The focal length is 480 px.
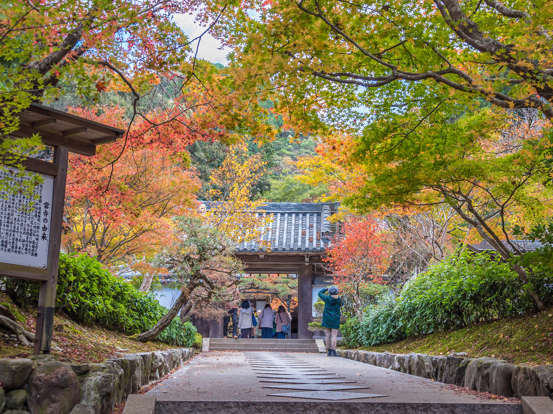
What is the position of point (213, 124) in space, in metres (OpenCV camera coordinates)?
(-0.78, -1.04, 5.99)

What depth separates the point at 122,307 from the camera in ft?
25.7

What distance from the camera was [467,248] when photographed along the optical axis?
8991 mm

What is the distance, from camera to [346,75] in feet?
14.6

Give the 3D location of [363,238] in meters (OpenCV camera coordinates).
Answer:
(2.39, 0.85, 13.35)

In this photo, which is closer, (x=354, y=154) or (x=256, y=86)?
(x=256, y=86)

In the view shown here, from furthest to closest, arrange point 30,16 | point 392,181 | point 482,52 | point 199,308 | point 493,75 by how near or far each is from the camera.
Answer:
point 199,308, point 392,181, point 493,75, point 482,52, point 30,16

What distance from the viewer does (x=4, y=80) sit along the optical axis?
3.19 metres

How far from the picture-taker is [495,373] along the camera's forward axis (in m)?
4.80

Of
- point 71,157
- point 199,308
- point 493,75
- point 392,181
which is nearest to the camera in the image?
point 493,75

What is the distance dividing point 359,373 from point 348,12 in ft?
17.4

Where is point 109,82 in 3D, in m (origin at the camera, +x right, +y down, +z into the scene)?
(-2.03, -1.53, 5.82)

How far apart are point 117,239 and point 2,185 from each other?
26.4ft

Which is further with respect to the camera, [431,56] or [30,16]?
[431,56]

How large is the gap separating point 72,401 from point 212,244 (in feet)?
17.5

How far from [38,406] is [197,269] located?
5.27m

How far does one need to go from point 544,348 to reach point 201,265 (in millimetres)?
5527

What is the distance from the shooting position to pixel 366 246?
13.5m

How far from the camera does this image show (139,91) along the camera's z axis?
5.33 metres

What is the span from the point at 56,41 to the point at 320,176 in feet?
19.7

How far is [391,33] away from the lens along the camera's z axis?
5.04m

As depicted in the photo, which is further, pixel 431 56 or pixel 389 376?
pixel 389 376

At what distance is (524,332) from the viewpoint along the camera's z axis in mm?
6333
